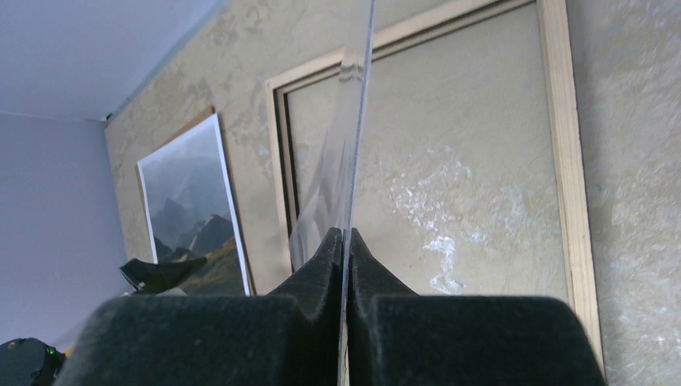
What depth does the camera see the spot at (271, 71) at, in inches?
It's roughly 18.6 in from the lens.
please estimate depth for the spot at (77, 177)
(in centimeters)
I'd say 79.7 cm.
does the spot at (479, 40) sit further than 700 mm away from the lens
no
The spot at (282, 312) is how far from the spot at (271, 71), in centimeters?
Around 48.5 cm, point to point.
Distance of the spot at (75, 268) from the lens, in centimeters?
The depth is 75.3 cm.
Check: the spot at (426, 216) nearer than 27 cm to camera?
no
